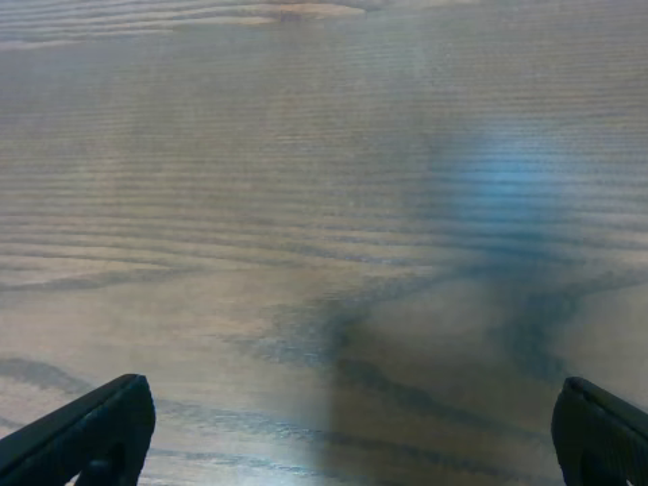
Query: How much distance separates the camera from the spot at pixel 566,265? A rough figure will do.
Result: Somewhere near 19 cm.
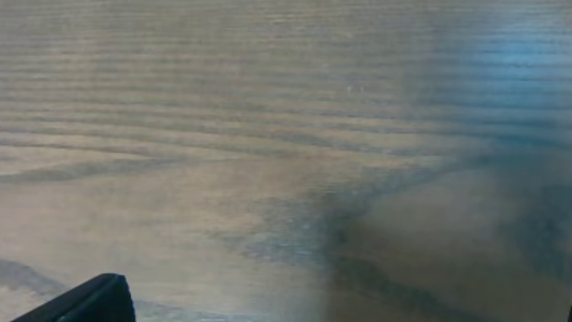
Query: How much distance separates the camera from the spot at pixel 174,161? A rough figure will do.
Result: Somewhere near 24 cm.
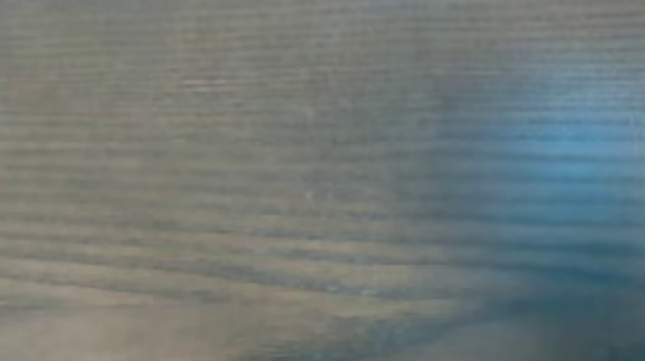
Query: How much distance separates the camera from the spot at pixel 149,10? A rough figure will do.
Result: Somewhere near 28 cm.
